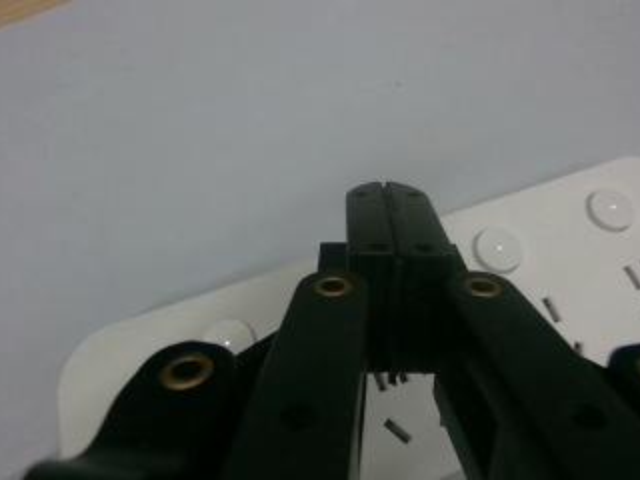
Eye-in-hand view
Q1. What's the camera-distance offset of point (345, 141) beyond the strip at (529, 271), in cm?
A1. around 6.2 centimetres

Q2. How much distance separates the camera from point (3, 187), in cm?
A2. around 18.4 centimetres

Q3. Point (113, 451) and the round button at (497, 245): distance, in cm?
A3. around 11.3 centimetres

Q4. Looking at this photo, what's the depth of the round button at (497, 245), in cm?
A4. around 12.9 centimetres

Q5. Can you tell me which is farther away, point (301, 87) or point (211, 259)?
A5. point (301, 87)

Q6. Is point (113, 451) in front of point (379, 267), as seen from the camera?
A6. yes

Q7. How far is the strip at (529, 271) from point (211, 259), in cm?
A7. around 11.2 centimetres

